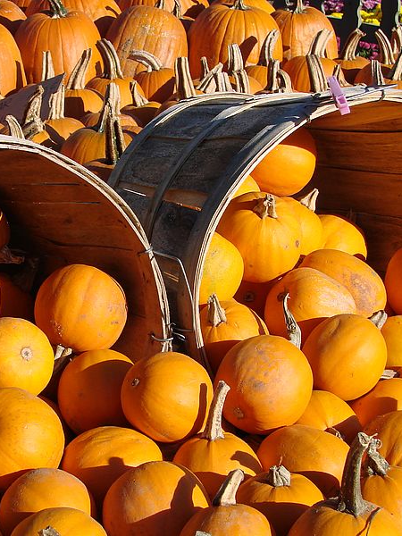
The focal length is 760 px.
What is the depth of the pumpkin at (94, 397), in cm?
212.3
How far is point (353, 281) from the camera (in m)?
2.70
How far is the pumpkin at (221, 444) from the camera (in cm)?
188.8
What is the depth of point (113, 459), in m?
1.89
